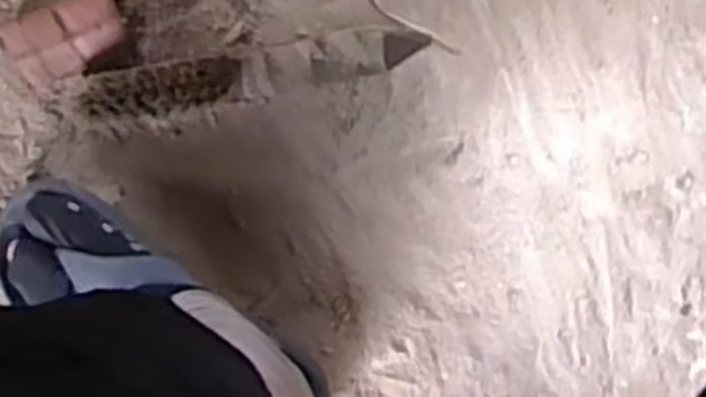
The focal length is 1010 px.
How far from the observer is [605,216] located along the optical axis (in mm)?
690

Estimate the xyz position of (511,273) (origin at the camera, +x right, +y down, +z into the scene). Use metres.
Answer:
(0.107, 0.051, 0.692)

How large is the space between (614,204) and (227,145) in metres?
0.262

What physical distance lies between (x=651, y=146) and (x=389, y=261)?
18.8 centimetres

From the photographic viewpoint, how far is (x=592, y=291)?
695 millimetres

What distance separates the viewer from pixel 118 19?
2.154 feet

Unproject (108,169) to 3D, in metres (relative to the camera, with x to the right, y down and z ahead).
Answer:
(-0.165, -0.020, 0.679)

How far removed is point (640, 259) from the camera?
0.691 m

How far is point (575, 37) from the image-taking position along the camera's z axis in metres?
0.661

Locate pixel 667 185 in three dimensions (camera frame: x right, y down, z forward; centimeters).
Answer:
(20.7, -0.9, 67.8)

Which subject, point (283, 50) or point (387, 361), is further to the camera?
point (387, 361)

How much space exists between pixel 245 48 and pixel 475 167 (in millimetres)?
172

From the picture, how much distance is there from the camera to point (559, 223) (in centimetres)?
69.0

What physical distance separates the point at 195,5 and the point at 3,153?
17.0 cm

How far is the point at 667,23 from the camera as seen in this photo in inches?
25.66

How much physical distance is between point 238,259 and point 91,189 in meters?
0.112

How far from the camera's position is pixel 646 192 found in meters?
0.683

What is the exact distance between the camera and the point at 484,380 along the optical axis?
2.293ft

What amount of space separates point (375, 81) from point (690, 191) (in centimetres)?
22.0
